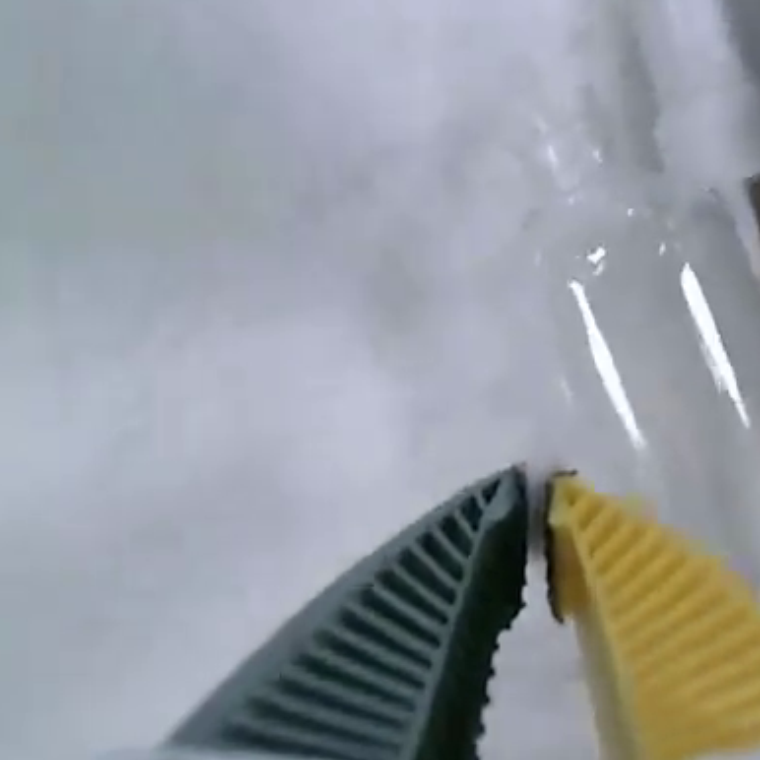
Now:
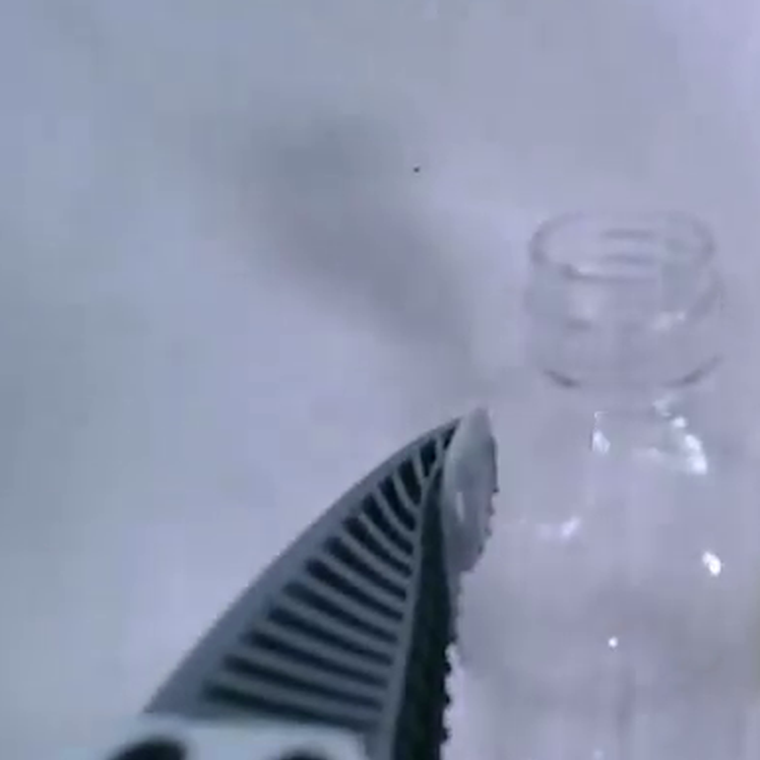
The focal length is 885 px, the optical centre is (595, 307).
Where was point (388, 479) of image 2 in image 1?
on the gripper
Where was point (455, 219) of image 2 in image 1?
out of view
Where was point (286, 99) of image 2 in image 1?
out of view
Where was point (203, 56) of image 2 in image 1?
out of view
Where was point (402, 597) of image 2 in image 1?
on the gripper
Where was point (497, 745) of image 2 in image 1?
out of view
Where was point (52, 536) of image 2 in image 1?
out of view
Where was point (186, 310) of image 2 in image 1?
out of view
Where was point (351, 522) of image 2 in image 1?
on the gripper
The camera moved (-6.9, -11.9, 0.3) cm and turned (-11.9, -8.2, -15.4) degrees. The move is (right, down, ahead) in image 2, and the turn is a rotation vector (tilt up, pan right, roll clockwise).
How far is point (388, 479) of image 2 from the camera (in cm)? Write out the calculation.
In image 1: it moves with the camera, so can't triangulate
Depth ~ 11.0 cm
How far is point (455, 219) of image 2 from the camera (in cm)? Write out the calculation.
In image 1: out of view, so can't triangulate
Depth ~ 12.7 cm
